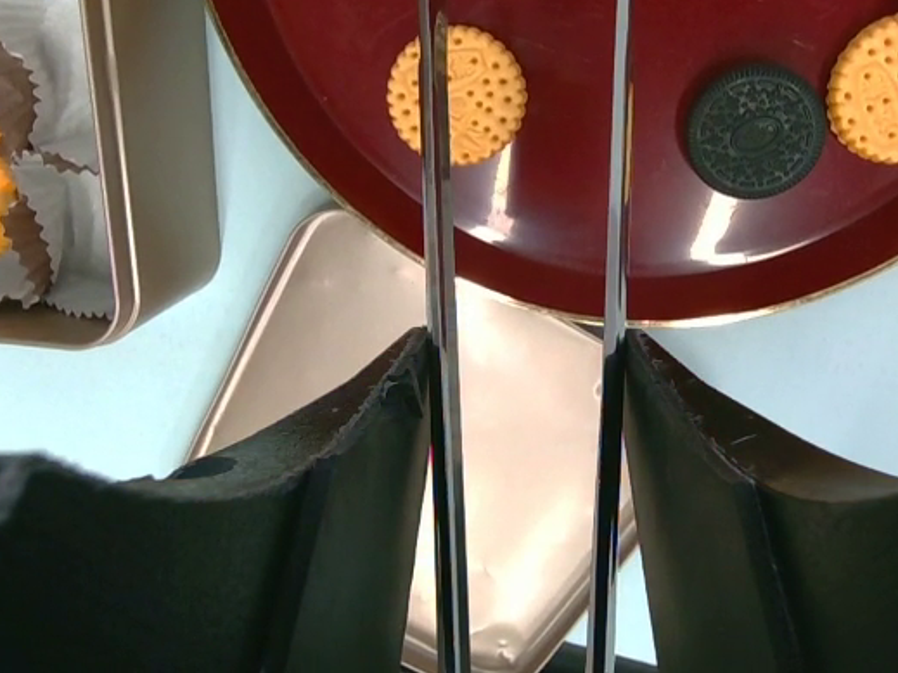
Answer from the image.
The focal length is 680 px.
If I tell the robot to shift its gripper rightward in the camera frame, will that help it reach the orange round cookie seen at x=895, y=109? yes
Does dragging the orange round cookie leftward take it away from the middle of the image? no
